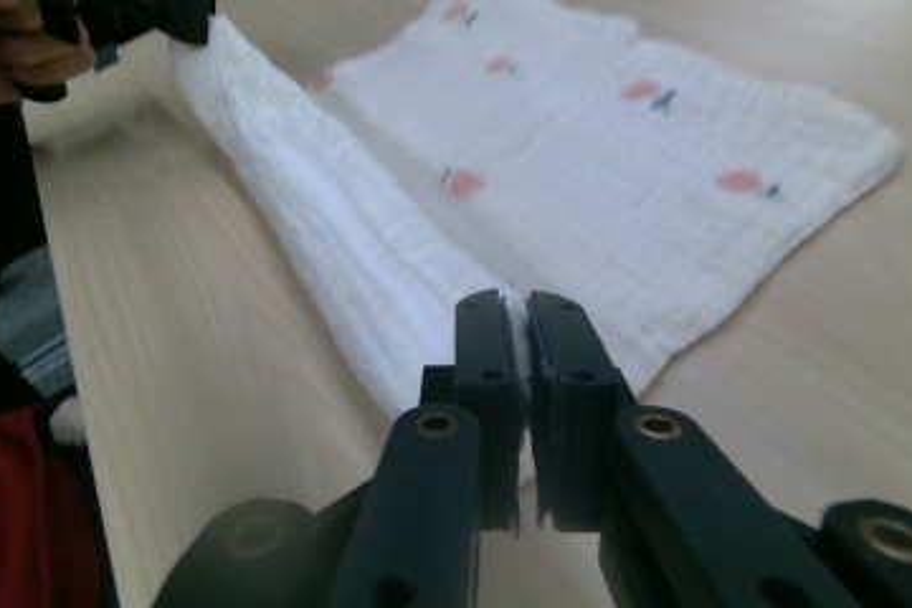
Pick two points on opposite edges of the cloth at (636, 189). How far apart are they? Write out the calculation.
True size ≈ 23.3 cm
Opposite edges: (270, 219), (893, 168)
Size in pixels = √((893 − 270)² + (219 − 168)²) = 625 px
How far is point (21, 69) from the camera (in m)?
0.304
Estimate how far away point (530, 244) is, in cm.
21.3
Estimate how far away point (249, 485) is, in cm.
17.5
